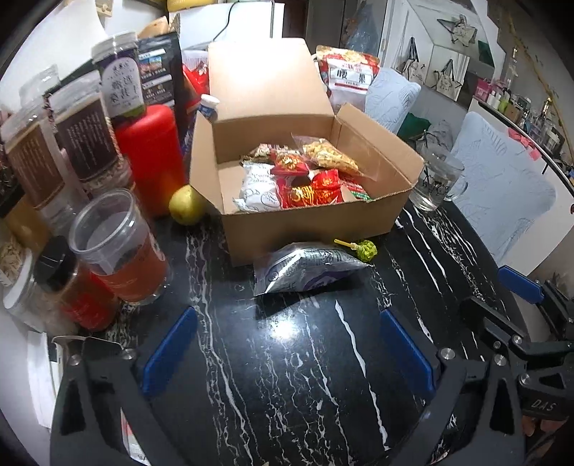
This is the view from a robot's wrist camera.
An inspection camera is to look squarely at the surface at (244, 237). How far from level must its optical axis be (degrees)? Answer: 2°
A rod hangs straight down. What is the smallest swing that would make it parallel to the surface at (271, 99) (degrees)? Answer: 52°
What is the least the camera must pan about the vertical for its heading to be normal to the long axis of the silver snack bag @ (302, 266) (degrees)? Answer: 13°
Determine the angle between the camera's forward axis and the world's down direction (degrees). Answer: 41°
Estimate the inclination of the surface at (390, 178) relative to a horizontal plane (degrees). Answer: 88°
